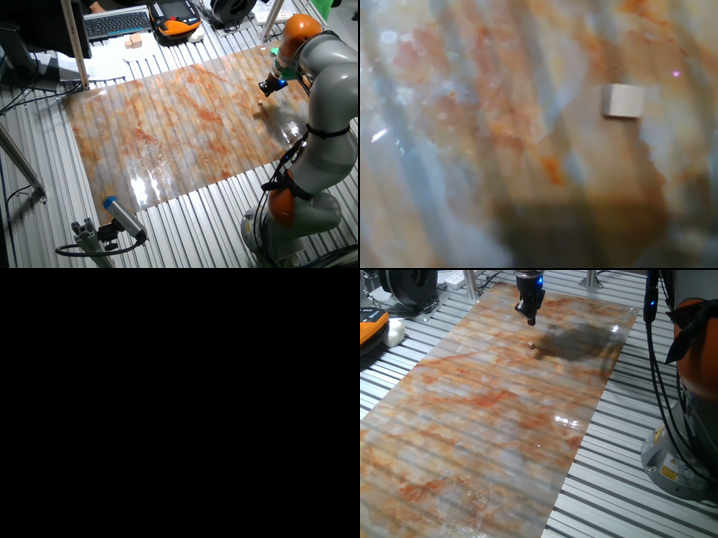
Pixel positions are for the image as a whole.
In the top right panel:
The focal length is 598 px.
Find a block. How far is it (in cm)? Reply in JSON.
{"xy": [624, 101], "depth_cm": 34.8}
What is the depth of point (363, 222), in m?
0.36
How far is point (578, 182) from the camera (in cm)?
36.9
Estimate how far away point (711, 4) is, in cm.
36.5
